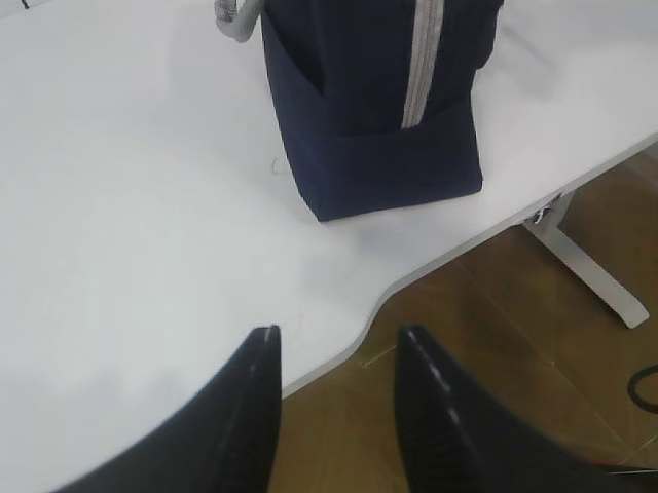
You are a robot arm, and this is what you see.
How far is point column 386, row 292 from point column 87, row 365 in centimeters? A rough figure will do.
About 21 centimeters apart.
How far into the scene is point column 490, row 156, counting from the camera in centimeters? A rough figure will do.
43 centimeters from the camera.
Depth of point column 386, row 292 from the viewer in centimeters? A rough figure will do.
Roughly 37 centimeters.
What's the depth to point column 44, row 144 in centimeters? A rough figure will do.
49 centimeters or so.
